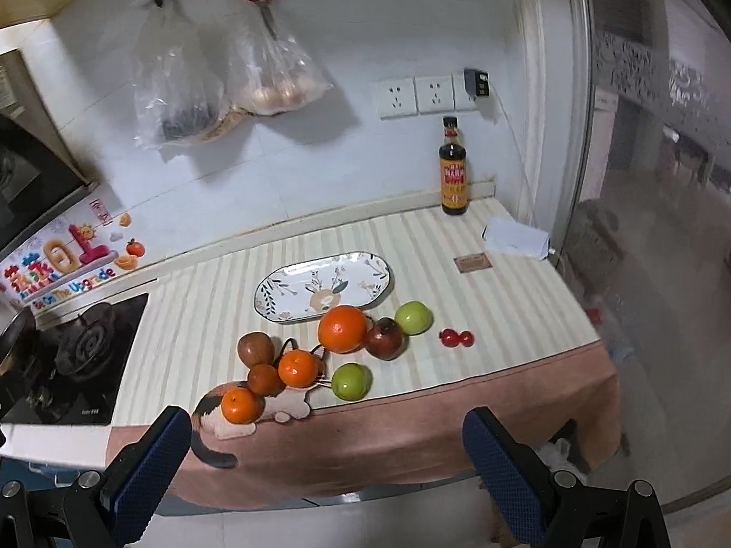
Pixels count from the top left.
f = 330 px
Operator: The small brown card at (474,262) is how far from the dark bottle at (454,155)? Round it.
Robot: Close to 10 inches.
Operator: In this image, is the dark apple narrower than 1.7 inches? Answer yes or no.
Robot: no
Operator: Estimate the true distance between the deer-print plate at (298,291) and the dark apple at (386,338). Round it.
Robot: roughly 10 inches
